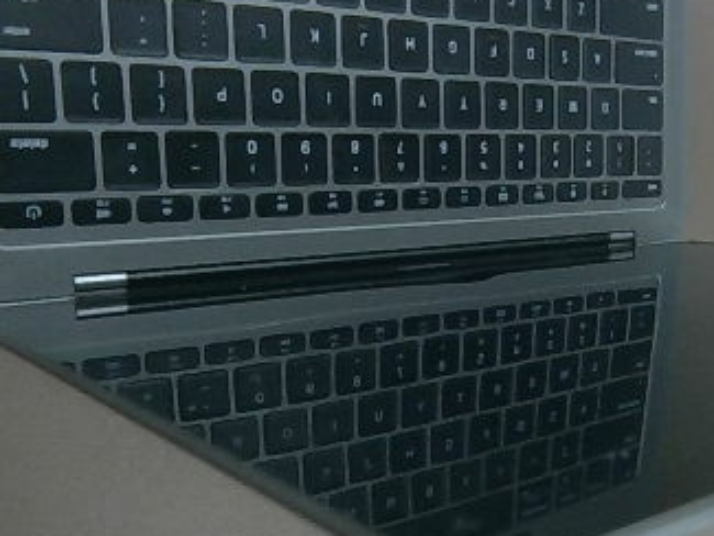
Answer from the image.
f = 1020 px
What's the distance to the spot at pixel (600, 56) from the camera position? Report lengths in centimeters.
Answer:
around 40.5 centimeters
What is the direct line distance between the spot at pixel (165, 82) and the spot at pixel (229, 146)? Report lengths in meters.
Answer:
around 0.026 meters
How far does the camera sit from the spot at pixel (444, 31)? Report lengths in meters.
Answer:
around 0.358 meters
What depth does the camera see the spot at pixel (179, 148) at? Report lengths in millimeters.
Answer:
around 305 millimeters
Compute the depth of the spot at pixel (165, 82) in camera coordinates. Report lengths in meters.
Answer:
around 0.302 meters
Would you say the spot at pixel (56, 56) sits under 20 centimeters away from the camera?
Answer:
no
